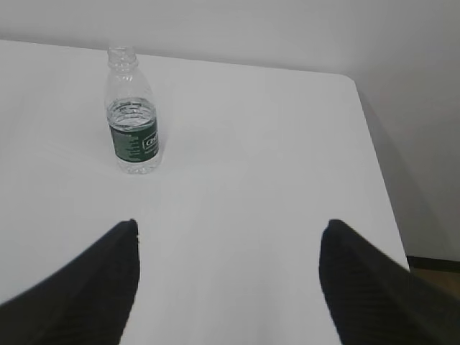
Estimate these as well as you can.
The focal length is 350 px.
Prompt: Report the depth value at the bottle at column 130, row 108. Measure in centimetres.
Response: 42.1 cm

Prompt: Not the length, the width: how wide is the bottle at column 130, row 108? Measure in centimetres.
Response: 5.7 cm

